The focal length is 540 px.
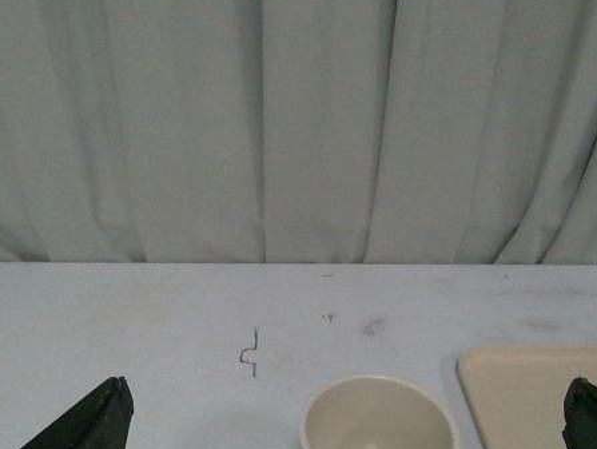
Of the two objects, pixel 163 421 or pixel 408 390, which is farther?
pixel 163 421

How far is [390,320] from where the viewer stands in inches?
21.61

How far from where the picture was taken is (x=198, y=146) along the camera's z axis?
543mm

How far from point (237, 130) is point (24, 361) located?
29.9cm

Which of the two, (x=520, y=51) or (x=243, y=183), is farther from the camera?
(x=243, y=183)

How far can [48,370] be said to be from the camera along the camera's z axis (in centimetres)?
46.9

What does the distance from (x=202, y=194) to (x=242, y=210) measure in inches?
1.85

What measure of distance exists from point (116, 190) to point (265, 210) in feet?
0.532

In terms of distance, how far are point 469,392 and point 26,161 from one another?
19.04 inches

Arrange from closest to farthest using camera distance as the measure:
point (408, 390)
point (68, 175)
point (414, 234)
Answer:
1. point (408, 390)
2. point (68, 175)
3. point (414, 234)

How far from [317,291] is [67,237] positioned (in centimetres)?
29.4

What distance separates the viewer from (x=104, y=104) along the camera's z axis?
1.731ft

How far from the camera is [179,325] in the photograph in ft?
1.750

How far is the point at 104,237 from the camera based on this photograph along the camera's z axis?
24.14 inches

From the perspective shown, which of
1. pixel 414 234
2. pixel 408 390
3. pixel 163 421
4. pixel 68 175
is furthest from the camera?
pixel 414 234

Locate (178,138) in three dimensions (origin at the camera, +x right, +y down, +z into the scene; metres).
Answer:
(-0.120, -0.085, 0.537)

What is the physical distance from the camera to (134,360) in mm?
484

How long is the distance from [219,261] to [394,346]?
0.239 meters

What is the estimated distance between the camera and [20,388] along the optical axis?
17.63 inches

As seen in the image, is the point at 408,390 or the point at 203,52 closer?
the point at 408,390

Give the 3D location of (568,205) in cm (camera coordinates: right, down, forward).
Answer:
(30.0, -2.1, 59.9)

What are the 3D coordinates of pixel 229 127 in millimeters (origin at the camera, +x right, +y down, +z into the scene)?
(-69, -95, 535)

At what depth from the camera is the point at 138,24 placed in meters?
0.480
